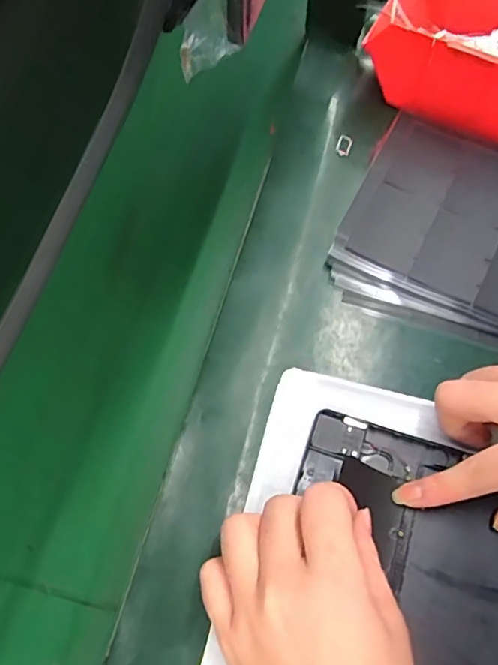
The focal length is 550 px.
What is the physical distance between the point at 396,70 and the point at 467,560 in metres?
0.347

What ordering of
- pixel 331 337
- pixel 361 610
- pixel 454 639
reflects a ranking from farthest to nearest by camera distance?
1. pixel 331 337
2. pixel 454 639
3. pixel 361 610

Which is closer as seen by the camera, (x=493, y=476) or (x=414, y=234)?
(x=493, y=476)

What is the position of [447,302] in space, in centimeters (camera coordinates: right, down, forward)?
(13.0, -1.9, 36.0)

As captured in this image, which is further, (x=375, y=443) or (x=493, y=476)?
(x=375, y=443)

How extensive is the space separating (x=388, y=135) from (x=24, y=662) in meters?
0.418

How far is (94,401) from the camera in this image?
1.139 ft

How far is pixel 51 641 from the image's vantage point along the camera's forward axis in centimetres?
27.0

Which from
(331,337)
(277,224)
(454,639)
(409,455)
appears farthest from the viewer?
(277,224)

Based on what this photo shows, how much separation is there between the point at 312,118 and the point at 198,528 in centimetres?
32.5

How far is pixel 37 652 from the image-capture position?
26.8 centimetres

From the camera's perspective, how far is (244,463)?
0.307 meters

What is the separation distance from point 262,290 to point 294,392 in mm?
77

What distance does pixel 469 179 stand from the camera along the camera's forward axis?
411mm

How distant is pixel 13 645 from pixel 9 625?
10 mm

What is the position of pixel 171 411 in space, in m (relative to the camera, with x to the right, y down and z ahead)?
(-0.046, 0.047, 0.321)

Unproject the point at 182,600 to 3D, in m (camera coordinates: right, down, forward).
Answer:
(-0.034, 0.139, 0.273)

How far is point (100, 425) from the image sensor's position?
33.0 cm

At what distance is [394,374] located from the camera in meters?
0.341

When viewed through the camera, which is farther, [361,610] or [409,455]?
[409,455]

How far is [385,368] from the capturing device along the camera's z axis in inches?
13.52

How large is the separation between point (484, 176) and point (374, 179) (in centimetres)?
8.4

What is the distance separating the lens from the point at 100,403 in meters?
0.345
